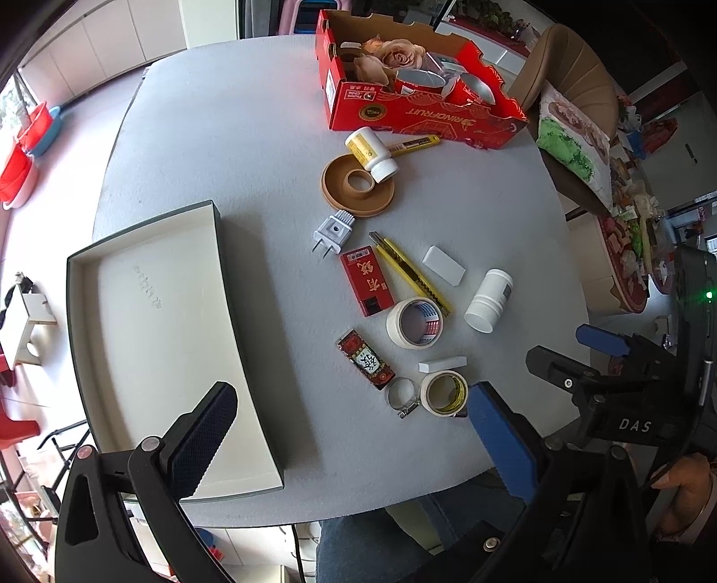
Estimate the distance from the camera to point (404, 153). (Unit: cm)
=> 31.2 centimeters.
I'm checking: point (270, 191) further than 10 centimeters from the camera? Answer yes or no.
=> Yes.
Could you estimate how far point (373, 389) is from the camera? (Unit: cm)
=> 27.2 centimeters.
Which is closest to the camera between point (254, 342) and point (582, 234)?
=> Point (254, 342).
From where this photo was taken, how far away is point (165, 223)? (Unit: cm)
=> 22.3 centimeters.
I'm wondering how far point (370, 303) is from point (165, 223). (Unit: cm)
=> 22.7 centimeters.
Tell me if point (370, 303) is nearer to the camera than 67 centimeters. Answer yes or no.
=> Yes.
